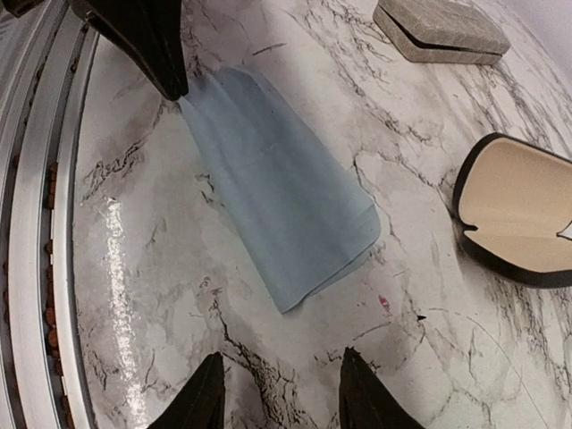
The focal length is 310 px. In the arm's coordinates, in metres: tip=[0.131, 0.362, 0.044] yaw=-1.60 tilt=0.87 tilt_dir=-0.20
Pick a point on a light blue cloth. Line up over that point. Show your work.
Light blue cloth: at (307, 222)
Where the gripper would land: (266, 360)
Offset right in the picture ~ 0.019 m
Offset up in the picture ~ 0.065 m
Picture right, in the arm's axes = (cos(yaw), sin(yaw)) = (cos(-1.60), sin(-1.60)) = (-0.029, -1.000)
Picture up, in the arm's axes = (-sin(yaw), cos(yaw)) = (1.000, -0.029)
Move = offset right * picture right + offset up * picture up = 0.019 * (-0.029, -1.000) + 0.065 * (1.000, -0.029) = (0.064, -0.021) m
Goal = tip + move = (0.131, 0.362) + (0.064, -0.021) = (0.195, 0.341) m
Distance to move = sqrt(0.064**2 + (-0.021)**2) = 0.067 m
Lined up before moving (within 0.02 m)? 0.067 >= 0.02, so no
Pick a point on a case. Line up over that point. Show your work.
Case: at (513, 187)
Where the gripper would land: (266, 360)
Offset right in the picture ~ 0.150 m
Offset up in the picture ~ 0.084 m
Picture right, in the arm's axes = (cos(yaw), sin(yaw)) = (cos(-1.60), sin(-1.60)) = (-0.029, -1.000)
Picture up, in the arm's axes = (-sin(yaw), cos(yaw)) = (1.000, -0.029)
Move = offset right * picture right + offset up * picture up = 0.150 * (-0.029, -1.000) + 0.084 * (1.000, -0.029) = (0.080, -0.152) m
Goal = tip + move = (0.131, 0.362) + (0.080, -0.152) = (0.211, 0.210) m
Distance to move = sqrt(0.080**2 + (-0.152)**2) = 0.172 m
Lined up before moving (within 0.02 m)? 0.172 >= 0.02, so no
